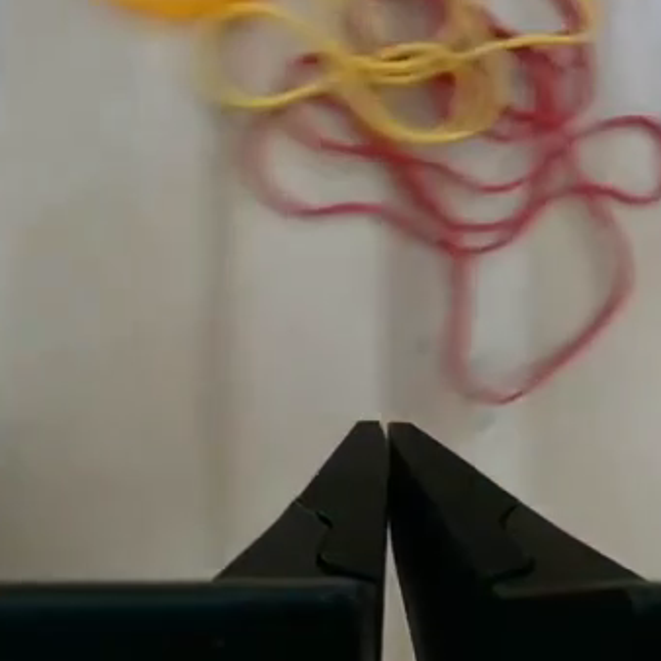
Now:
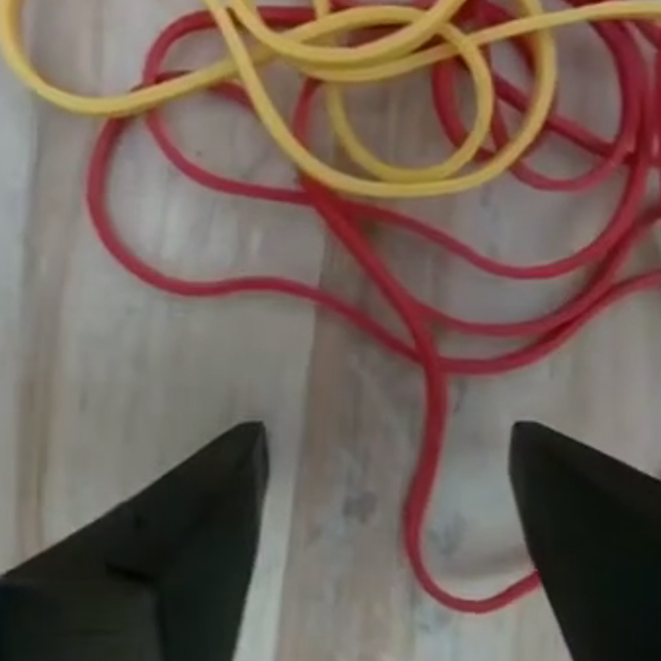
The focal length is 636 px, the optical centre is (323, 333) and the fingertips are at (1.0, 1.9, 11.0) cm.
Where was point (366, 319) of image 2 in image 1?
[411, 226]
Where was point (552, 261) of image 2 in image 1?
[508, 182]
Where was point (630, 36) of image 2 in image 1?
[529, 57]
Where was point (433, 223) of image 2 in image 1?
[443, 164]
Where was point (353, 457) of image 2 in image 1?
[417, 314]
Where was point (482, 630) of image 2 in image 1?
[512, 416]
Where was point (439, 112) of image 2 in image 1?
[436, 104]
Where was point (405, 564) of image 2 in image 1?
[458, 381]
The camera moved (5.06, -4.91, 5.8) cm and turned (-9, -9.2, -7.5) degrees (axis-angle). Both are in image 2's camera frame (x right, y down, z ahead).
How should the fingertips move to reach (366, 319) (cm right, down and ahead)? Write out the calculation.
In image 1: (411, 226)
Lens distortion: small
Without the rotation = (411, 226) rotated by (9, 9.2, 7.5) degrees = (545, 134)
Parallax in y = 134 − 319 = -185 px
Pixels from centre = 134 − 333 = -199 px
Depth = (focal length × move down − pixels from centre × move ahead) / parallax = (636 × (-4.91) − (-199) × 5.8) / (-185) = (-3122.76 − (-1154.2)) / (-185) = -1968.56 / (-185) = 10.6 cm
Right of the camera = (x − centre x) × depth / focal length = (366 − 323) × 10.6 / 636 = 0.7 cm
Down from the camera = (y − centre y) × depth / focal length = (319 − 333) × 10.6 / 636 = -0.2 cm
From the fingertips = (right, down, depth) − fingertips = (0.7, -0.2, 10.6) − (1.0, 1.9, 11.0) = (-0.3, -2.1, -0.4) cm
Would closing now pinch that exact spot? no
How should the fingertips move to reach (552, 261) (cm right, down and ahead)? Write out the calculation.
In image 1: (508, 182)
Lens distortion: small
Without the rotation = (508, 182) rotated by (9, 9.2, 7.5) degrees = (666, 93)
Parallax in y = 93 − 261 = -168 px
Pixels from centre = 93 − 333 = -240 px
Depth = (focal length × move down − pixels from centre × move ahead) / parallax = (636 × (-4.91) − (-240) × 5.8) / (-168) = (-3122.76 − (-1392)) / (-168) = -1730.76 / (-168) = 10.3 cm
Right of the camera = (x − centre x) × depth / focal length = (552 − 323) × 10.3 / 636 = 3.7 cm
Down from the camera = (y − centre y) × depth / focal length = (261 − 333) × 10.3 / 636 = -1.2 cm
From the fingertips = (right, down, depth) − fingertips = (3.7, -1.2, 10.3) − (1.0, 1.9, 11.0) = (2.7, -3.1, -0.7) cm
Would closing now pinch that exact spot? no
